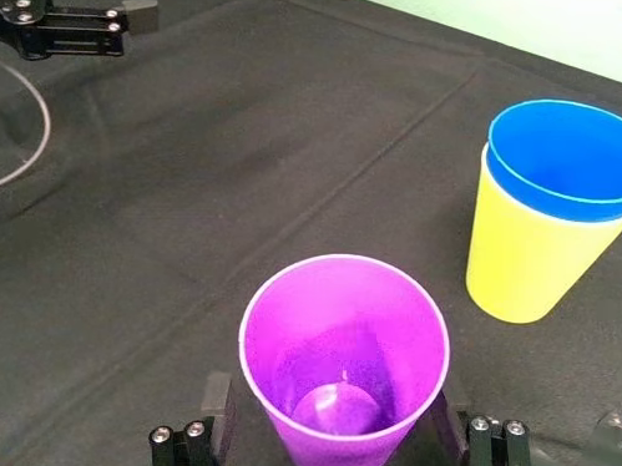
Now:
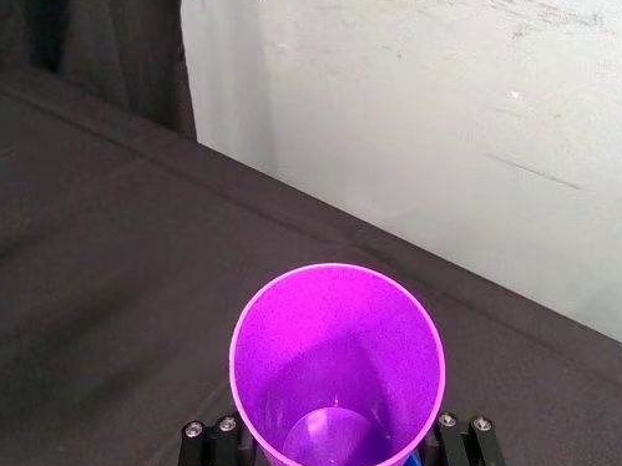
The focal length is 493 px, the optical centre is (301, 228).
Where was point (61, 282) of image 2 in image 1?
[193, 82]
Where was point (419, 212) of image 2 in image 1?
hidden
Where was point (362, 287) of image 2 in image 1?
moved
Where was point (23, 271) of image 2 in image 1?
[155, 74]
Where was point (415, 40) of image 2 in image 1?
out of view
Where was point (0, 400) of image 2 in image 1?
[150, 165]
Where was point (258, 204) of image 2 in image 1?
[382, 28]
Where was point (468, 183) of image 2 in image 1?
[589, 46]
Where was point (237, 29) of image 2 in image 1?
out of view
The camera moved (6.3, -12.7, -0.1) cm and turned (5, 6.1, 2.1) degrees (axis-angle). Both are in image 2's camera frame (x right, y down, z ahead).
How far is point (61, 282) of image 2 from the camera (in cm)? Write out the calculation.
Same point in image 1: (193, 82)
Lens distortion: small
With the camera's turn undone = (193, 82) rotated by (-5, -6.1, -2.1) degrees = (135, 129)
Parallax in y = 129 - 282 = -153 px
Pixels from centre = 129 - 228 = -99 px
Depth = (focal length · move down - pixels from centre · move ahead) / parallax = (493 · (-12.7) - (-99) · (-0.1)) / (-153) = (-6261.1 - 9.9) / (-153) = -6271 / (-153) = 41.0 cm
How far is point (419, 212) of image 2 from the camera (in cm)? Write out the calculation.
Same point in image 1: hidden, so can't triangulate
Depth ≈ 76.7 cm
